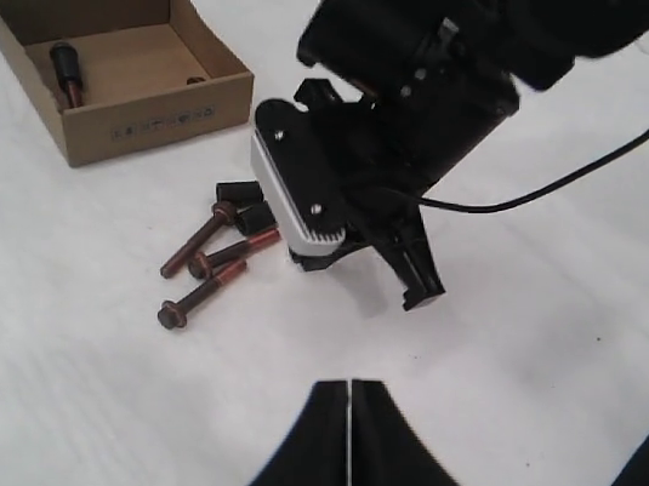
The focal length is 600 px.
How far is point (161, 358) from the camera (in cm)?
36.3
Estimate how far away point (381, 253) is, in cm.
30.4
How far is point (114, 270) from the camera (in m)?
0.389
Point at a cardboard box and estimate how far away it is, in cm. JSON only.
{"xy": [149, 119], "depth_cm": 43.1}
